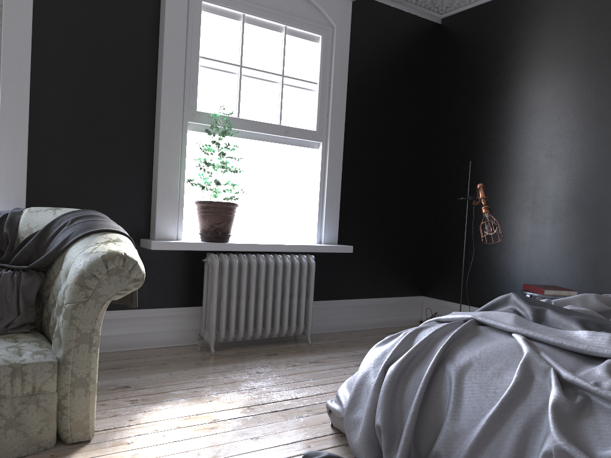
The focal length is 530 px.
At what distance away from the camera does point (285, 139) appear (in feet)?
16.3

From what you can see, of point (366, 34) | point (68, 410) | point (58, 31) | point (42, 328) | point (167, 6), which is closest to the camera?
point (68, 410)

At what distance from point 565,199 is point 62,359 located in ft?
14.0

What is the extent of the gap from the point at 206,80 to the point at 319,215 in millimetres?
1632

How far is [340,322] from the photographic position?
216 inches

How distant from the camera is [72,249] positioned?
2.84 metres

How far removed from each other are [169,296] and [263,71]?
7.07ft

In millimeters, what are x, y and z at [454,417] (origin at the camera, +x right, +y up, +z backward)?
(614, -730, -2175)

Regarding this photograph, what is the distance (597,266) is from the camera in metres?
4.52

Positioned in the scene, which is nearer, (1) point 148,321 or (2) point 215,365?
(2) point 215,365

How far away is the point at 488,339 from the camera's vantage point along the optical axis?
97.1 inches

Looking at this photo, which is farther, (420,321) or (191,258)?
(420,321)

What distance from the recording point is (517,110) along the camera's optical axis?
5.21 m

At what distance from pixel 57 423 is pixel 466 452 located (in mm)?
1891

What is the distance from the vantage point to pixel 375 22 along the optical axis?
18.1ft

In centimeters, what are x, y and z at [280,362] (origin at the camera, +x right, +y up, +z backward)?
(-20, -98, -422)

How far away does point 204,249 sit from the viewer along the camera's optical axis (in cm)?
433

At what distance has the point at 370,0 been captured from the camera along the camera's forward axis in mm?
5478

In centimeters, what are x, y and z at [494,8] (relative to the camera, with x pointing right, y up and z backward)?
(195, 239, -546)

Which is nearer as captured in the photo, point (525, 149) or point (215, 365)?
point (215, 365)

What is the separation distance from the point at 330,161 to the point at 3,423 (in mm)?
3582

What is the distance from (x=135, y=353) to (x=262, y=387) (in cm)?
125

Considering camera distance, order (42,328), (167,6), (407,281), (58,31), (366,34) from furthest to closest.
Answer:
1. (407,281)
2. (366,34)
3. (167,6)
4. (58,31)
5. (42,328)
